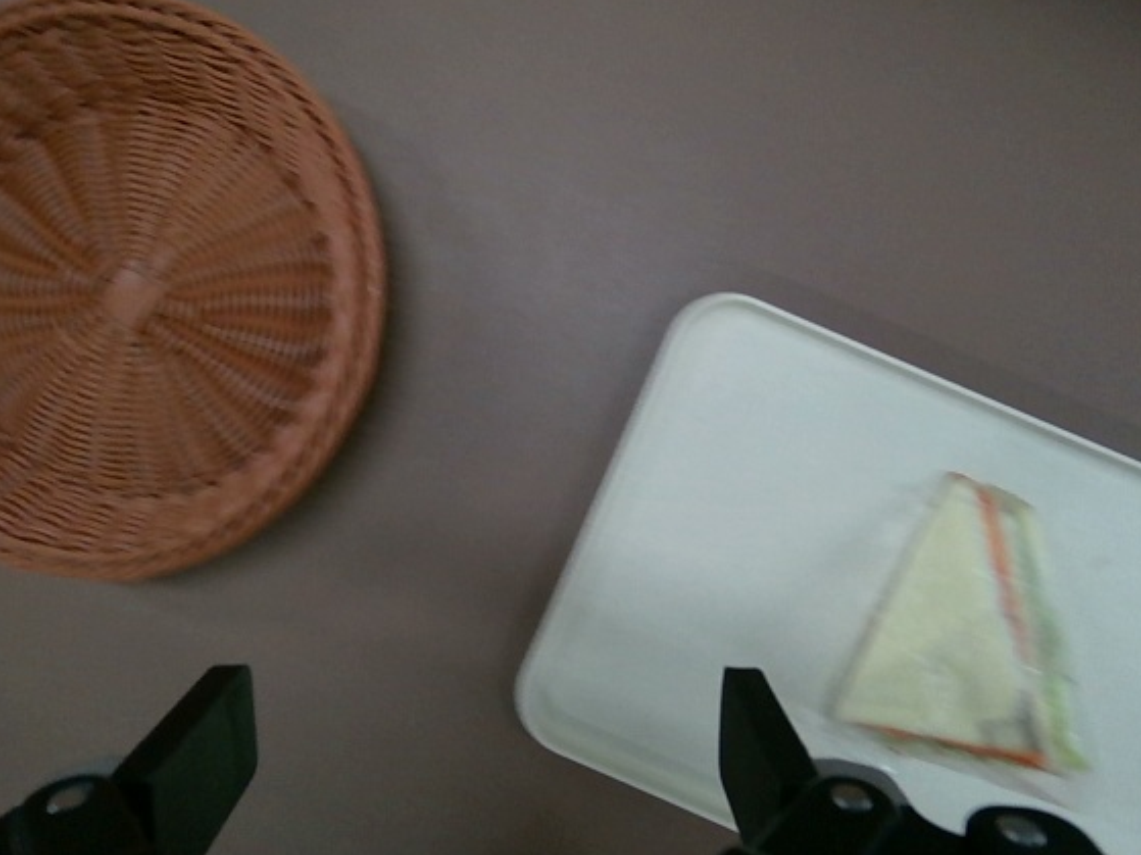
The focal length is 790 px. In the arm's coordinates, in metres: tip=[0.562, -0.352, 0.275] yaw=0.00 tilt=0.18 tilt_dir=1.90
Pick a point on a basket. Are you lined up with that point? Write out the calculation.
Basket: pixel (141, 252)
Going straight down, the gripper lands at: (557, 522)
Offset right in the picture ≈ -0.225 m
Offset up in the picture ≈ 0.151 m
Picture right, in the arm's axes = (cos(yaw), sin(yaw)) = (cos(0.00), sin(0.00)) = (1.000, 0.000)
Picture up, in the arm's axes = (-sin(yaw), cos(yaw)) = (0.000, 1.000)
Move = offset right × picture right + offset up × picture up = -0.225 × (1.000, 0.000) + 0.151 × (0.000, 1.000) = (-0.225, 0.151) m
Target = tip + move = (0.562, -0.352) + (-0.225, 0.151) = (0.337, -0.201) m
Length of the move = √((-0.225)² + 0.151²) = 0.271 m
Lined up (within 0.02 m)? 0.271 ≥ 0.02, so no
